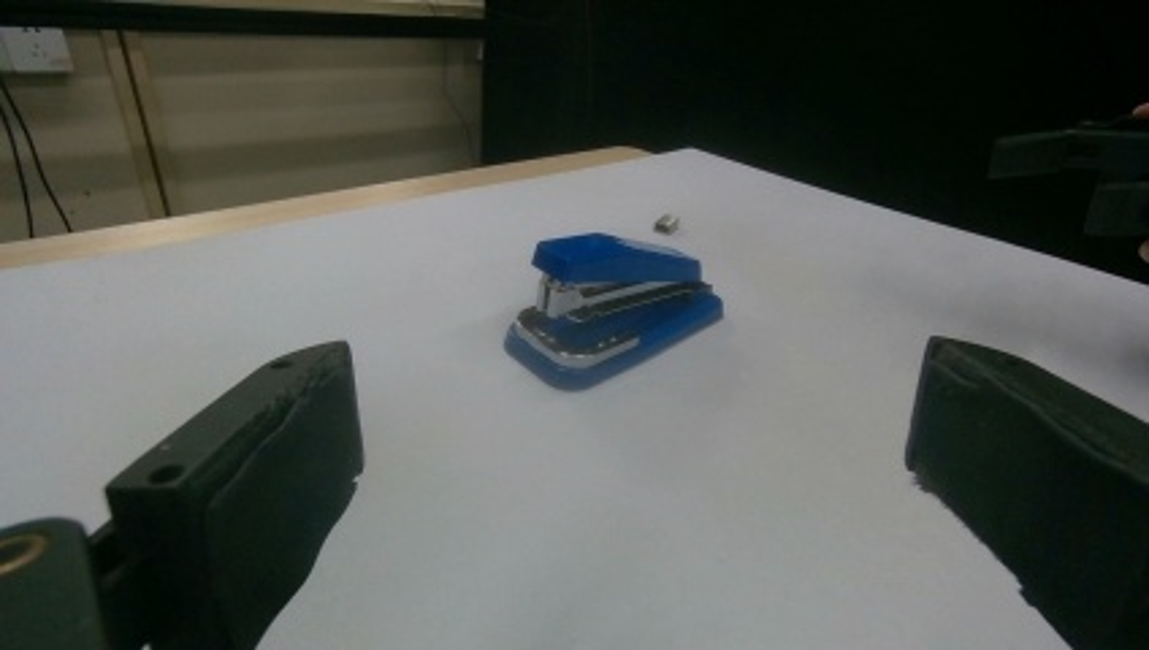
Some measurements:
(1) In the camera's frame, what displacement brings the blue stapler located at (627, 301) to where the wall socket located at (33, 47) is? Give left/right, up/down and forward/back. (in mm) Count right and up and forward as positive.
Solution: (-998, 487, 741)
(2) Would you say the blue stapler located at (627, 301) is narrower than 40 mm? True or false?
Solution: false
